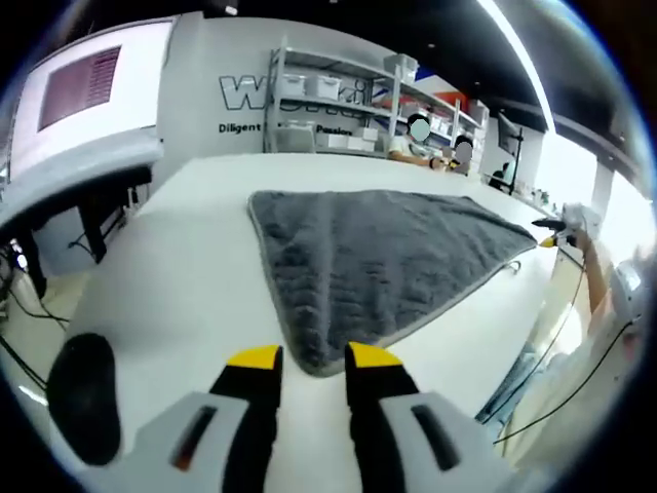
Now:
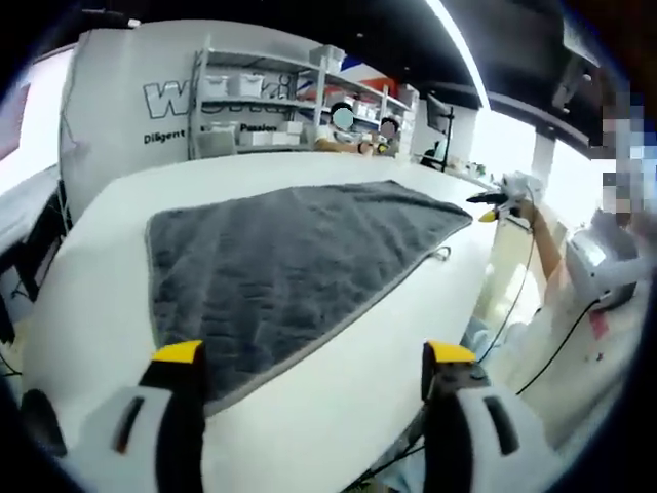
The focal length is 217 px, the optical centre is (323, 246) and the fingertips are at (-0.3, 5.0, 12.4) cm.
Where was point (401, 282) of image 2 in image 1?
[485, 283]
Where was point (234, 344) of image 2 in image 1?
[360, 309]
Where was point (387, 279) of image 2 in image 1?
[475, 278]
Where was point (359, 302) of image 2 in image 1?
[457, 291]
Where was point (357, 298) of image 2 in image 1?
[455, 288]
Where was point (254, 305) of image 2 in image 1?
[373, 280]
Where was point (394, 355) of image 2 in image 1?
[480, 343]
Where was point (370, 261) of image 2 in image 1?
[460, 260]
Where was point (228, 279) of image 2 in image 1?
[347, 256]
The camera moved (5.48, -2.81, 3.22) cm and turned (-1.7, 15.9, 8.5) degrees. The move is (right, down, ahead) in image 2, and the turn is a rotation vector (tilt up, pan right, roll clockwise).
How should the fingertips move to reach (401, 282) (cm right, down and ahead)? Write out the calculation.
Match in image 1: (485, 283)
Lens distortion: significant, but it mostly cancels in the depth
Without the rotation = (485, 283) rotated by (1.7, -15.9, -8.5) degrees = (408, 255)
Shift in y = 255 - 282 = -27 px
Pixels from centre = 255 - 246 = 9 px
Depth = (focal length · move down - pixels from centre · move ahead) / shift = (217 · (-2.81) - 9 · 3.22) / (-27) = (-609.77 - 28.98) / (-27) = -638.75 / (-27) = 23.7 cm
Right of the camera ≈ 9.2 cm
Down from the camera ≈ 4.2 cm
From the fingertips = (right, down, depth) - fingertips = (9.2, 4.2, 23.7) - (-0.3, 5.0, 12.4) = (9.5, -0.8, 11.3) cm
Is that point where the fingertips would close? no
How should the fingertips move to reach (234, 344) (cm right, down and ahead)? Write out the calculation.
Match in image 1: (360, 309)
Lens distortion: too large to triangulate
Depth by eye ≈ 13.8 cm
Right of the camera ≈ -6.5 cm
Down from the camera ≈ 7.2 cm
From the fingertips = (right, down, depth) - fingertips = (-6.5, 7.2, 13.8) - (-0.3, 5.0, 12.4) = (-6.2, 2.2, 1.4) cm
Is that point where the fingertips would close? no
